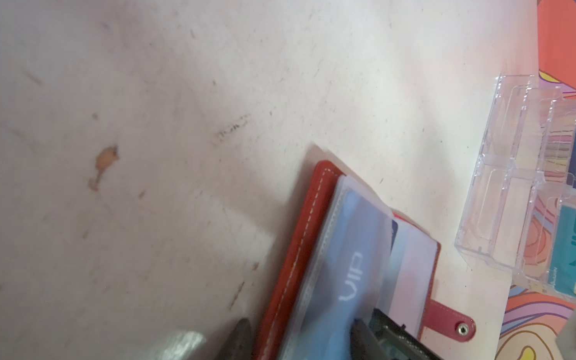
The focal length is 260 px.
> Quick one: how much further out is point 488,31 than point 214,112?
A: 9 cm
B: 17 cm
B
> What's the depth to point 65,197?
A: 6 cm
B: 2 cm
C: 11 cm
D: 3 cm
A
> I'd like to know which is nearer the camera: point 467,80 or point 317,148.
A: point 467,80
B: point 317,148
B
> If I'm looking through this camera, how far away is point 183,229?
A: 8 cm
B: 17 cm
A
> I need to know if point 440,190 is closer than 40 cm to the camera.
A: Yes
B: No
A
